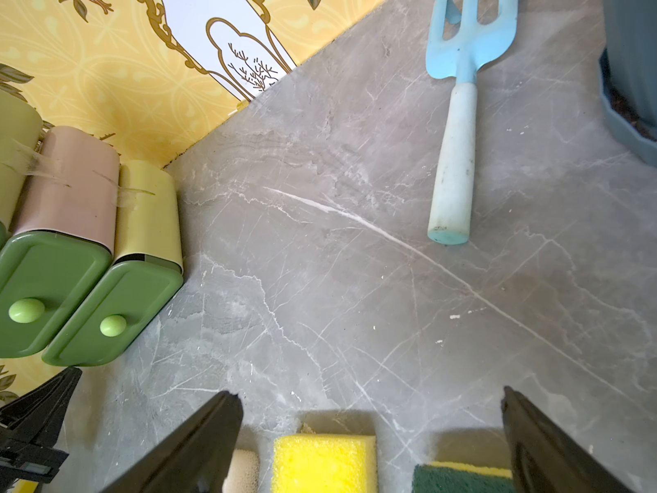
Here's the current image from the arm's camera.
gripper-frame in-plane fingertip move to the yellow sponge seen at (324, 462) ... left 1 in / down 4 in
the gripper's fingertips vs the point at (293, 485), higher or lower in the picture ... higher
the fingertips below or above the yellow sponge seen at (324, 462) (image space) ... above
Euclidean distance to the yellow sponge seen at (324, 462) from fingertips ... 4 in
